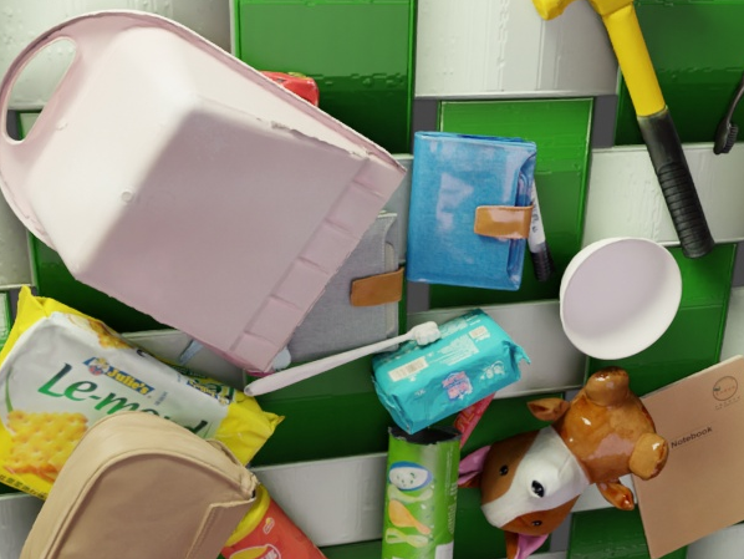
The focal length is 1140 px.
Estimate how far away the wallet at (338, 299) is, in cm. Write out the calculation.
Endpoints: (397, 218), (291, 359)
Physical size: about 15.3 cm
Apparent size = sqrt((397 - 291)^2 + (359 - 218)^2) = 176 px
Depth = focal length * physical size / apparent size = 1140 * 15.3 / 176 = 99.1 cm
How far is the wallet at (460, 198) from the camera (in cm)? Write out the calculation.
Endpoints: (471, 134), (471, 287)
Physical size: about 13.2 cm
Apparent size = 287 - 134 = 153 px
Depth = focal length * physical size / apparent size = 1140 * 13.2 / 153 = 98.4 cm
